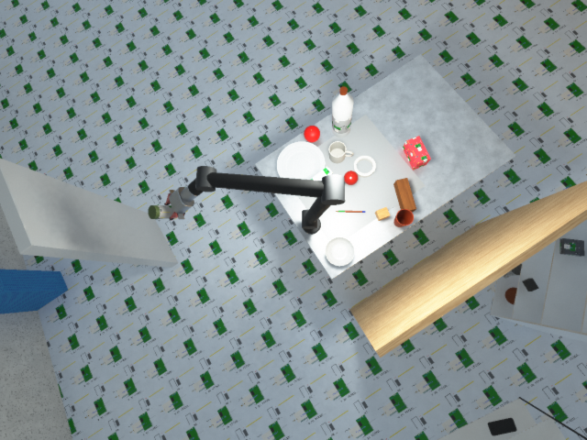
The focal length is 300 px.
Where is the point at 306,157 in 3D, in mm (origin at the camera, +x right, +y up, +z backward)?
(64, 305, -1466)

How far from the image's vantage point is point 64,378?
2.149 metres

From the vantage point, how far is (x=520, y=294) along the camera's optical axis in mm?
1672

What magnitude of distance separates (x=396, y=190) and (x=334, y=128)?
0.405 meters

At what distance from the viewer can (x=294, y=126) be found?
7.590 ft

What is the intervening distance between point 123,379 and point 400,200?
2.174m

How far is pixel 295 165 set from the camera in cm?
146.5

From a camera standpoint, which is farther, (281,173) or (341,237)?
(281,173)

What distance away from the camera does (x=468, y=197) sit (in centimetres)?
204.9

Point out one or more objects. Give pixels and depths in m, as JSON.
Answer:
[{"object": "box", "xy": [416, 152], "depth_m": 1.331}, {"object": "plate", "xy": [300, 160], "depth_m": 1.467}, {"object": "bottle", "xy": [160, 212], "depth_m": 1.100}]

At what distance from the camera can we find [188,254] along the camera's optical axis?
2.217 m

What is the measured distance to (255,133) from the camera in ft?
7.692

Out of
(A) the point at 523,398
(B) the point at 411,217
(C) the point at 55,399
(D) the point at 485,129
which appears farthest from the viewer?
(C) the point at 55,399

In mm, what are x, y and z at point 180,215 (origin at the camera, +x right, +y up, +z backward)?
(-415, 15, -1107)

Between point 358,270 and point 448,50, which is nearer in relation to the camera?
point 358,270

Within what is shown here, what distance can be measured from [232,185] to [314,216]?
31.8 centimetres

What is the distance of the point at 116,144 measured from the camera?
8.146 ft

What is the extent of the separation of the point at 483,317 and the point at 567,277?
1.869ft
